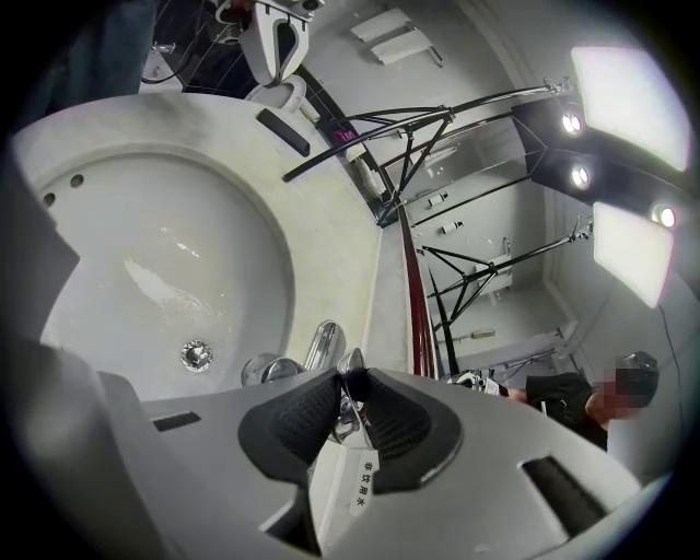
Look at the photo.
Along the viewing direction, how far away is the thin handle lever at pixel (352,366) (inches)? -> 3.9
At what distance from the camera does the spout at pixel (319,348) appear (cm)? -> 22.6
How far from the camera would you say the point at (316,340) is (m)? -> 0.229
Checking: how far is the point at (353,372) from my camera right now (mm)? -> 98
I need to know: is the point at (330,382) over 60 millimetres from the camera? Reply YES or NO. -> YES
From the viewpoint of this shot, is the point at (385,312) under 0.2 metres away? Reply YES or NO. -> NO
